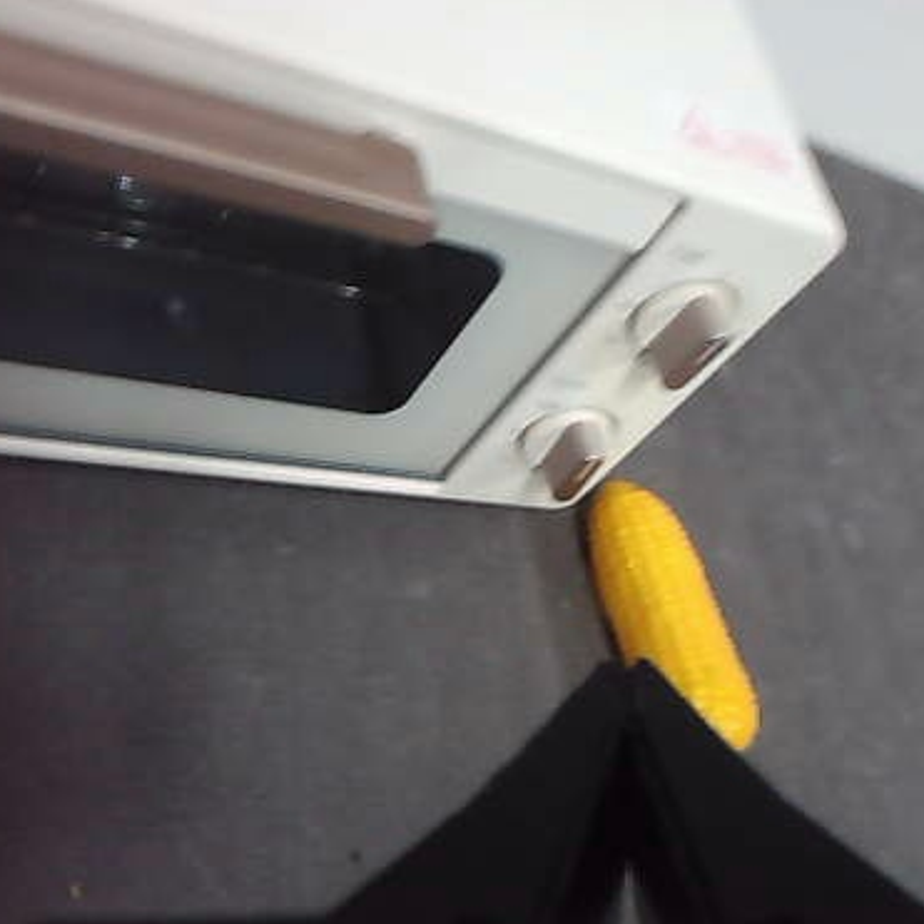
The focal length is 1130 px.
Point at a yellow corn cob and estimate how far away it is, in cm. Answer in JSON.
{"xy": [651, 581], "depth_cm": 47.0}
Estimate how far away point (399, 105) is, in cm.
26.6
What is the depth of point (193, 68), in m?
0.24
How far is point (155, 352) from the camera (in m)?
0.33
